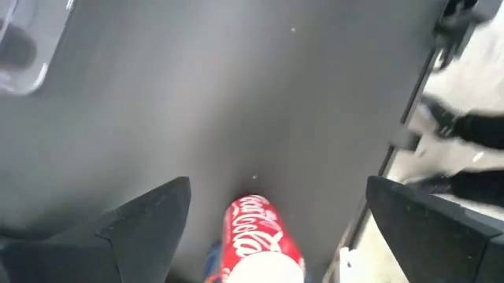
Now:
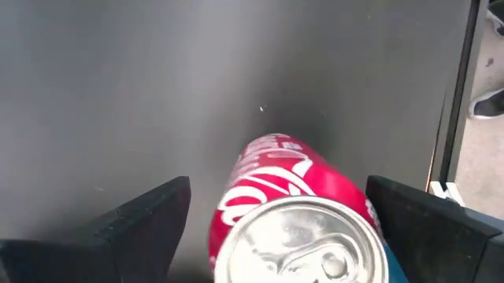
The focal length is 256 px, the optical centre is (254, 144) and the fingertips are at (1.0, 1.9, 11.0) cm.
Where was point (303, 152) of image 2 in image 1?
[278, 223]
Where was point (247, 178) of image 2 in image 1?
[248, 237]
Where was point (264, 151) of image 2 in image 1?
[256, 216]
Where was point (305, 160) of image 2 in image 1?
[279, 232]
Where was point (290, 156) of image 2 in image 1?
[272, 226]
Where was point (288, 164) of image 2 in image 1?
[271, 233]
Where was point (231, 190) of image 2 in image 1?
[239, 237]
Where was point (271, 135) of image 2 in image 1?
[257, 198]
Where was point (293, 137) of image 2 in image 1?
[271, 205]
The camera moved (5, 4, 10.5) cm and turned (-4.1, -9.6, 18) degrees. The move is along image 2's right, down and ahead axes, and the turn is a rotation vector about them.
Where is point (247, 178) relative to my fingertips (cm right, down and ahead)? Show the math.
In image 1: (248, 237)
Lens distortion: small
With the camera's turn undone = (248, 237) rotated by (4.1, 9.6, -18) degrees = (316, 209)
Disparity in x = 316 - 247 = 69 px
Pixels from centre = 316 - 254 = 62 px
Depth = (focal length · move right - pixels from centre · move ahead) / disparity = (256 · 5 - 62 · 10.5) / 69 = (1280 - 651) / 69 = 629 / 69 = 9.1 cm
Right of the camera = (x - centre x) · depth / focal length = (247 - 254) · 9.1 / 256 = -0.2 cm
Down from the camera = (y - centre y) · depth / focal length = (178 - 144) · 9.1 / 256 = 1.2 cm
From the fingertips = (right, down, depth) - fingertips = (-0.2, 1.2, 9.1) - (1.0, 1.9, 11.0) = (-1.2, -0.7, -1.9) cm
Between the fingers? maybe
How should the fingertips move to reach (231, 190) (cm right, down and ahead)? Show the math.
In image 1: (239, 237)
Lens distortion: small
With the camera's turn undone = (239, 237) rotated by (4.1, 9.6, -18) degrees = (308, 212)
Disparity in x = 308 - 231 = 77 px
Pixels from centre = 308 - 254 = 54 px
Depth = (focal length · move right - pixels from centre · move ahead) / disparity = (256 · 5 - 54 · 10.5) / 77 = (1280 - 567) / 77 = 713 / 77 = 9.3 cm
Right of the camera = (x - centre x) · depth / focal length = (231 - 254) · 9.3 / 256 = -0.8 cm
Down from the camera = (y - centre y) · depth / focal length = (190 - 144) · 9.3 / 256 = 1.7 cm
From the fingertips = (right, down, depth) - fingertips = (-0.8, 1.7, 9.3) - (1.0, 1.9, 11.0) = (-1.8, -0.2, -1.7) cm
Between the fingers? yes
